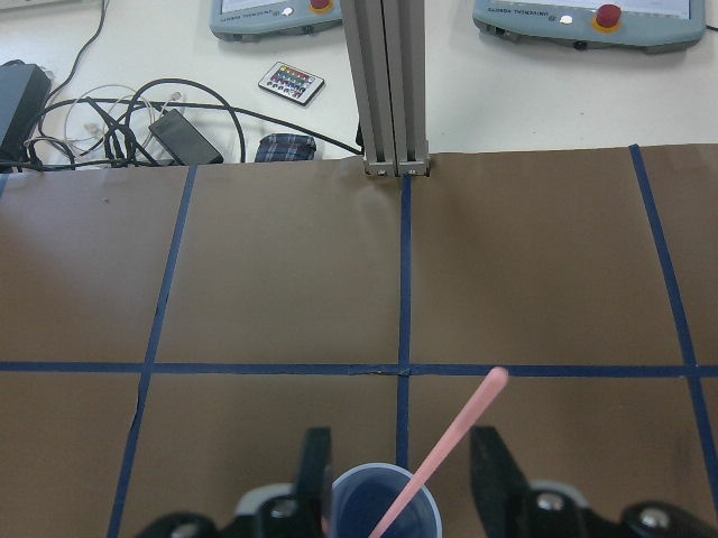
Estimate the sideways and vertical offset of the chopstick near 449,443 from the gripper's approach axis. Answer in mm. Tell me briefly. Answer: You'd move 26mm right and 24mm down.
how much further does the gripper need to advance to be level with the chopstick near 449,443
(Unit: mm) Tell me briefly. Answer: Around 62mm forward.
